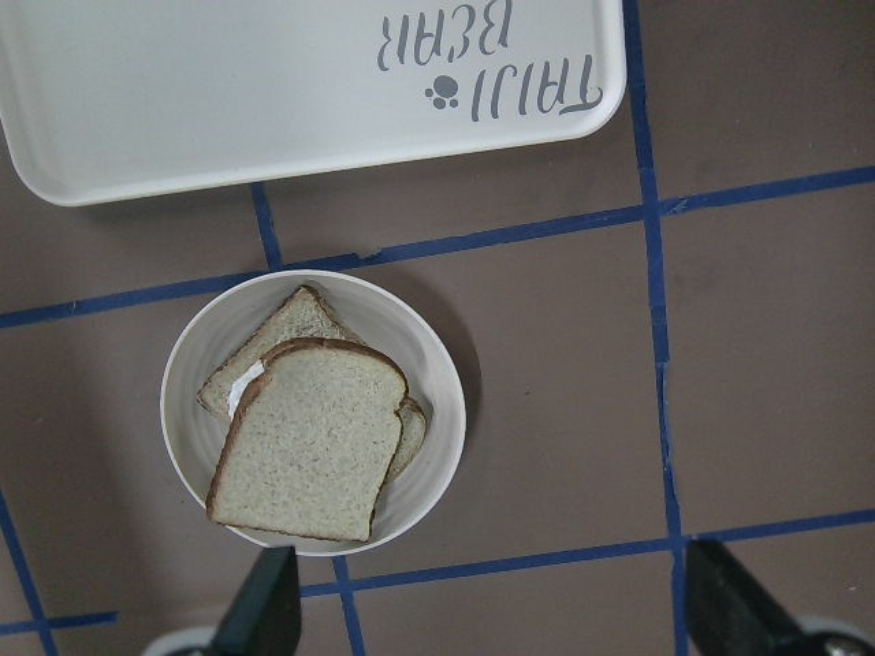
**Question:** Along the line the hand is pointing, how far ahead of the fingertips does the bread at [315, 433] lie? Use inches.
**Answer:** 9.3 inches

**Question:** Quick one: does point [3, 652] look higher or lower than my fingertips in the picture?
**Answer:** lower

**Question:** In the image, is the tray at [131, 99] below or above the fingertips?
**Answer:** above

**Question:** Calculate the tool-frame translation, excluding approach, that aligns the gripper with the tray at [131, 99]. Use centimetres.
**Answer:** left by 20.3 centimetres, up by 17.3 centimetres

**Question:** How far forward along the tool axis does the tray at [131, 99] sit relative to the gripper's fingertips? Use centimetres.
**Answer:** 25.2 centimetres

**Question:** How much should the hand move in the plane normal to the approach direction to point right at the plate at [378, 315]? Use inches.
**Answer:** left by 2.1 inches, up by 1.5 inches

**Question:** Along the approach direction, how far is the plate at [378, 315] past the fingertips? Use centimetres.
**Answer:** 26.0 centimetres

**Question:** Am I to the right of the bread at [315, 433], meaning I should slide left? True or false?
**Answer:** true

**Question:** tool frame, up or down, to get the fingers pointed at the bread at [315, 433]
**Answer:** down

